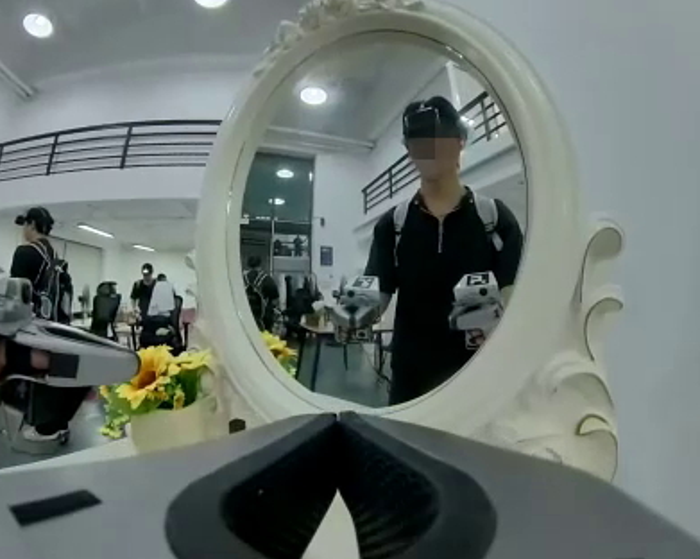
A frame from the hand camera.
1. Determine whether the point at 520,473 or the point at 145,318 is closer to the camera. Tell me briefly.
The point at 520,473, I think.
2. Determine whether the point at 360,448 or the point at 559,267 is closer to the camera. Tell me briefly.
The point at 360,448, I think.
3. Determine whether the point at 204,88 or the point at 552,318 is closer to the camera. Tell me briefly.
The point at 552,318, I think.
4. how far the point at 520,473 from the point at 204,88
Use centimetres. Answer in a sentence.
I get 506.2 centimeters.
5. Can you tell how far the point at 537,420 is from the camera in centimetres? Answer in a sentence.
I'd say 21.3 centimeters.
6. What's the 3D distance the point at 360,448 to the point at 559,267 in centimetres? Tell me briefly.
Close to 22.9 centimeters.
7. Report the point-to-point distance between the point at 552,318 and the point at 145,318. Use centimetres. Tell me briefly.
Somewhere around 353.1 centimeters.
